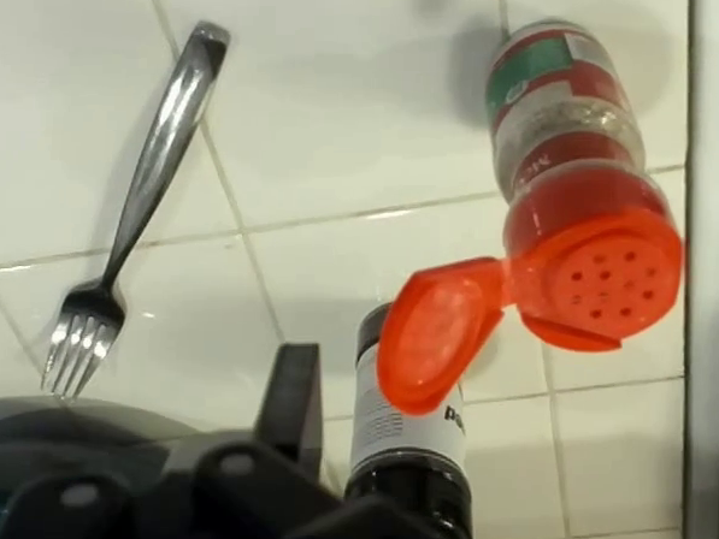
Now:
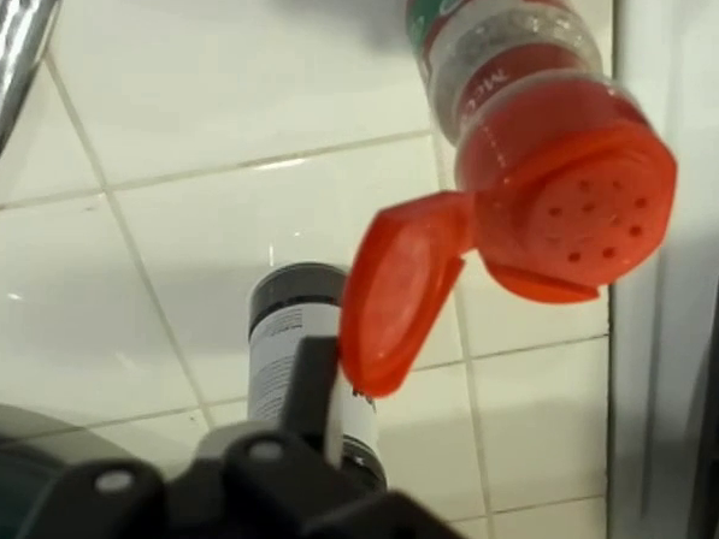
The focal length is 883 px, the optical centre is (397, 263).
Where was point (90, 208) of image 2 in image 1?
[229, 246]
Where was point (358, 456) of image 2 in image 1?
[446, 472]
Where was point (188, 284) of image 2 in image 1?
[306, 314]
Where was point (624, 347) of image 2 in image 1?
[699, 388]
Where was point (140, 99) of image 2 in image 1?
[275, 157]
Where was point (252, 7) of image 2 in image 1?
[372, 84]
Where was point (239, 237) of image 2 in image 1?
[351, 275]
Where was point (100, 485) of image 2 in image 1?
on the gripper
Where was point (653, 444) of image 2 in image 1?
out of view
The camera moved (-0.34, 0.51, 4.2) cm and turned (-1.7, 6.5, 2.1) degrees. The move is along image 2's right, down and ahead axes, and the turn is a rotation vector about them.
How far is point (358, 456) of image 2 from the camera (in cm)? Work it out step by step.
Match in image 1: (446, 472)
Lens distortion: small
Without the rotation = (446, 472) rotated by (1.7, -6.5, -2.1) degrees = (353, 444)
Shift in y = 444 - 456 = -12 px
Pixels from centre = 444 - 263 = 181 px
Depth = (focal length · move down - pixels from centre · move ahead) / shift = (883 · 0.51 - 181 · 4.2) / (-12) = (450.33 - 760.2) / (-12) = -309.87 / (-12) = 25.8 cm
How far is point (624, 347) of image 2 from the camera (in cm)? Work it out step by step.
Match in image 1: (699, 388)
Lens distortion: small
Without the rotation = (699, 388) rotated by (1.7, -6.5, -2.1) degrees = (594, 349)
Shift in x = 594 - 624 = -30 px
Pixels from centre = 594 - 397 = 197 px
Depth = (focal length · move right - pixels from centre · move ahead) / shift = (883 · (-0.34) - 197 · 4.2) / (-30) = (-300.22 - 827.4) / (-30) = -1127.62 / (-30) = 37.6 cm
